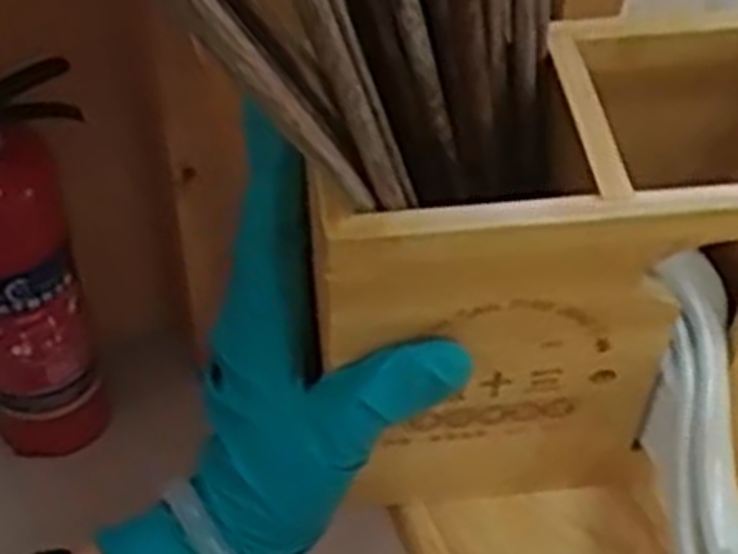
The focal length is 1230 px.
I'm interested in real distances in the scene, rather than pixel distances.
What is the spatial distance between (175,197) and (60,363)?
0.653 feet

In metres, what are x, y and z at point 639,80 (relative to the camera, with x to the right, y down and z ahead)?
(0.088, -0.064, 0.408)

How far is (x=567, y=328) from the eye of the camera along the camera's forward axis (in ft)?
1.26

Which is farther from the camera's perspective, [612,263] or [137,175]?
[137,175]

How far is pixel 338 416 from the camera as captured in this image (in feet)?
1.25

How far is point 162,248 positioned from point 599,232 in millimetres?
943

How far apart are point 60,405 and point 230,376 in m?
0.86

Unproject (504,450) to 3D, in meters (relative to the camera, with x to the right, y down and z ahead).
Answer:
(0.048, 0.061, 0.430)

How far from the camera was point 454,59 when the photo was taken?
0.37 metres

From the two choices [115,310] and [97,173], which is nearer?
[97,173]

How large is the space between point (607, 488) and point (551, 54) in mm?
162

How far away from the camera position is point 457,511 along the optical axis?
0.45 m

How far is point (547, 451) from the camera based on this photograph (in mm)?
432

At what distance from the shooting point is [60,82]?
40.27 inches

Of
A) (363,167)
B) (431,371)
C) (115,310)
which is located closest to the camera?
(363,167)

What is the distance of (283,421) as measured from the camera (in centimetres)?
39.9

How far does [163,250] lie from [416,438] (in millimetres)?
873

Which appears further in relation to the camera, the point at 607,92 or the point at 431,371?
the point at 607,92

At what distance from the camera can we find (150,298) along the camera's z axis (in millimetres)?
1324

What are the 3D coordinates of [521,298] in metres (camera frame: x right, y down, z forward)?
(0.045, 0.007, 0.368)

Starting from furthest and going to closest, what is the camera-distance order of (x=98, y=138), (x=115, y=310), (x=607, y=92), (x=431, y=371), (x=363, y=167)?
1. (x=115, y=310)
2. (x=98, y=138)
3. (x=607, y=92)
4. (x=431, y=371)
5. (x=363, y=167)

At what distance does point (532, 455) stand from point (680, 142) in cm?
12.0

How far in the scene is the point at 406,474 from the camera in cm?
43.3
